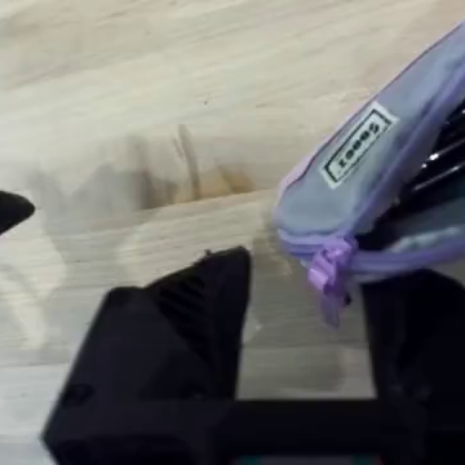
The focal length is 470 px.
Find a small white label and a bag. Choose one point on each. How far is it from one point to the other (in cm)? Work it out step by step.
Small white label: pixel (379, 120), depth ≈ 19.6 cm
Bag: pixel (339, 189), depth ≈ 19.0 cm
Offset in the image plane ≈ 3.4 cm
Depth offset = 19.6 - 19.0 = 0.6 cm
Total distance = sqrt(offset in the image plane^2 + depth offset^2) = sqrt(3.4^2 + 0.6^2) = 3.5 cm
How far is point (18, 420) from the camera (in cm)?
32.1
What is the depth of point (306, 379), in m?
0.270
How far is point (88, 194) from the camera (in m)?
0.299
